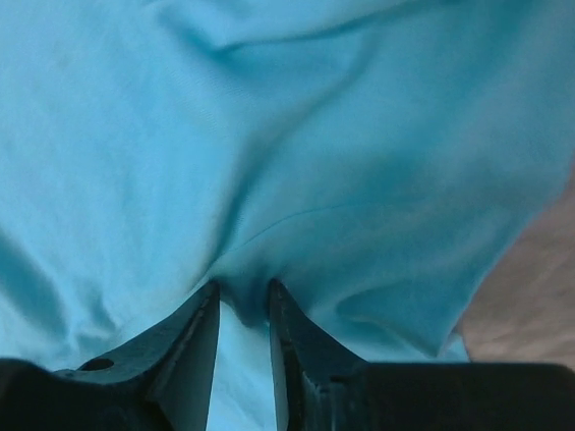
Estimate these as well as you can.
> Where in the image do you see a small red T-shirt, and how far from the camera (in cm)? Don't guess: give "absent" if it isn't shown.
absent
